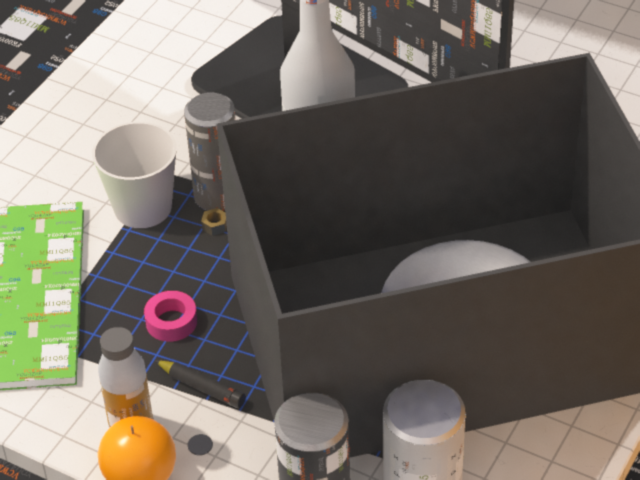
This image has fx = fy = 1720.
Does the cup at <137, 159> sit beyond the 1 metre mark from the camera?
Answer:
Yes.
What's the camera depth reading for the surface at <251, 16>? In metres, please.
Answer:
The surface at <251, 16> appears at a camera distance of 2.12 metres.
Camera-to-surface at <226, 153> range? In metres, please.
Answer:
The surface at <226, 153> appears at a camera distance of 1.63 metres.
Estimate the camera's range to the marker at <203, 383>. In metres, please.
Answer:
Looking through the camera, the marker at <203, 383> is about 1.70 metres away.
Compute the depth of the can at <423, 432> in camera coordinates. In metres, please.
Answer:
The can at <423, 432> lies at roughly 1.53 metres from the camera.
